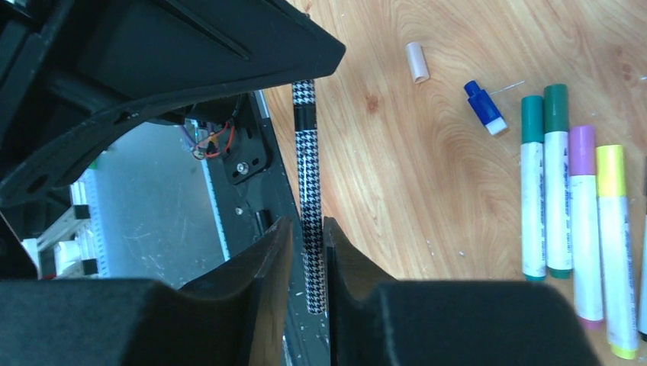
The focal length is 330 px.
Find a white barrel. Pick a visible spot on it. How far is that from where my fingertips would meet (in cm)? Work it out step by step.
Where the fingertips would meet: at (307, 224), depth: about 14.9 cm
White barrel: at (585, 229), depth: about 19.5 cm
Forward = object depth - fingertip depth = 19.5 - 14.9 = 4.6 cm
Right of the fingertips: about 16.5 cm
Down from the fingertips: about 0.9 cm
Total distance = sqrt(forward^2 + right^2 + down^2) = sqrt(4.6^2 + 16.5^2 + 0.9^2) = 17.2 cm
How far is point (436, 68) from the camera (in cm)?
25.7
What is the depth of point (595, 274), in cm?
19.3
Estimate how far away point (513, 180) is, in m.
0.23
